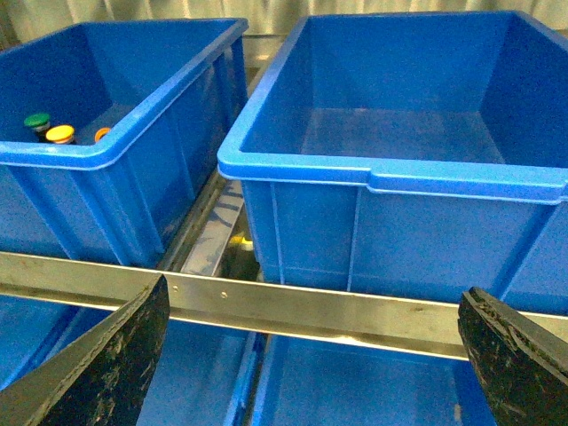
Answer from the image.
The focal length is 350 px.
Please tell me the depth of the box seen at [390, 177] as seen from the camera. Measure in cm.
23.9
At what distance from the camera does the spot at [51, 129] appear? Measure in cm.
65.2
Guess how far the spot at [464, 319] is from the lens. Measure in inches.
3.8
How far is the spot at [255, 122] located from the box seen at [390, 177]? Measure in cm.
14.8
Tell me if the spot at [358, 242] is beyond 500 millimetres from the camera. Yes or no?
No
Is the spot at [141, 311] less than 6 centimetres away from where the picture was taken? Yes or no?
No
